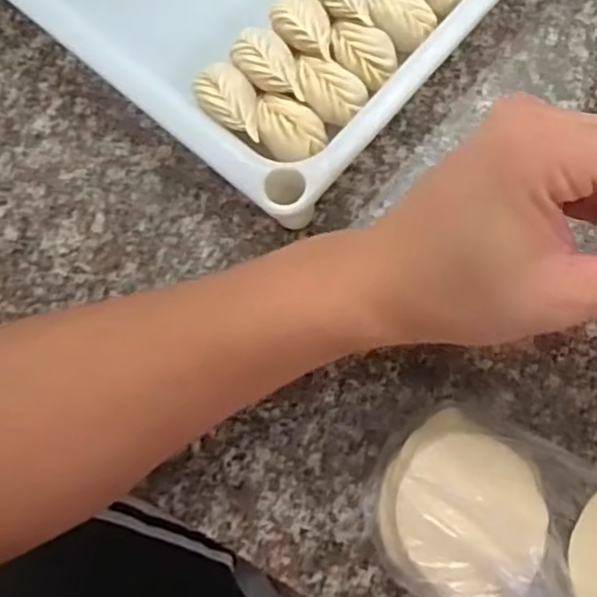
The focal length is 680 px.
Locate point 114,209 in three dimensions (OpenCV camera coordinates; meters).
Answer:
(-0.094, -0.050, 0.377)

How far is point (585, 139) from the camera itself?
0.203 metres

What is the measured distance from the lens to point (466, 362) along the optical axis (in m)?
0.338

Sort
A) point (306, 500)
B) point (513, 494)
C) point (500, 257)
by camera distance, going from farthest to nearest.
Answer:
point (306, 500) > point (513, 494) > point (500, 257)

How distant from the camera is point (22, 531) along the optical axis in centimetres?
30.9

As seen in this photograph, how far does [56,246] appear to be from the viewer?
1.231 feet

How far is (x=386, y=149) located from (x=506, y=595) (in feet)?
0.729

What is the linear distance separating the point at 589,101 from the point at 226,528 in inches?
11.52

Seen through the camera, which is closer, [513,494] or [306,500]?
[513,494]

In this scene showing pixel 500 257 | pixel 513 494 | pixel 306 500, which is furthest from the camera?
pixel 306 500

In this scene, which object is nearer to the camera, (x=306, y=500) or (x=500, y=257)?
(x=500, y=257)

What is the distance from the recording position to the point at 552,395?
0.329m

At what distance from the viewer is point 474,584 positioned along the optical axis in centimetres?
28.8

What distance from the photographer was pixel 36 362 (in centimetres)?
28.8

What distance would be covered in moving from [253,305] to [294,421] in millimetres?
90

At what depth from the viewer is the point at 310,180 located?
1.049 feet

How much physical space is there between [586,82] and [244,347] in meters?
0.251

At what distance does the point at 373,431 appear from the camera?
13.29 inches

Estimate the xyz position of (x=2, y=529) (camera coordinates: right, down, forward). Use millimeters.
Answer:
(-112, 87, 304)

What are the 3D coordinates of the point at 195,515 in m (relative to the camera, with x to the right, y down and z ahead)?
(-0.044, 0.097, 0.342)

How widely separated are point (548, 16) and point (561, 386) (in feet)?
0.709

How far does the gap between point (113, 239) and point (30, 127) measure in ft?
0.273
